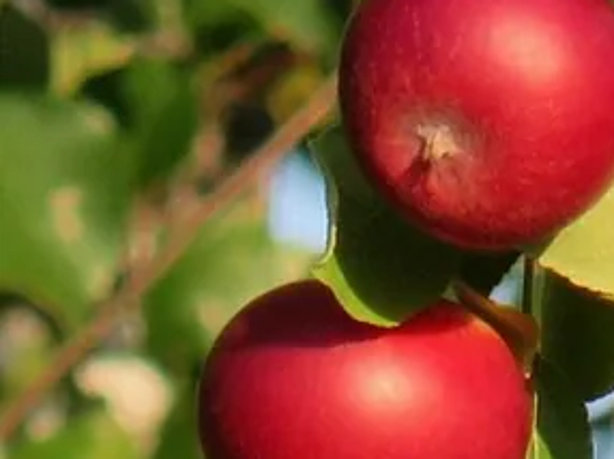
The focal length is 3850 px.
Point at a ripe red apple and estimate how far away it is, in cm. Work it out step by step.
Location: (363, 427)
Endpoints: (200, 397), (522, 457)
Span in pixels = sqrt((522 - 200)**2 + (457 - 397)**2) = 328 px
Physical span ~ 6.6 cm
Distance = focal length * physical span / span in pixels = 3850 * 6.6 / 328 = 77.5 cm
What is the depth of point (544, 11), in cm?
71.9
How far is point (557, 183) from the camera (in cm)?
72.5
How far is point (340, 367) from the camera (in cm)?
77.4
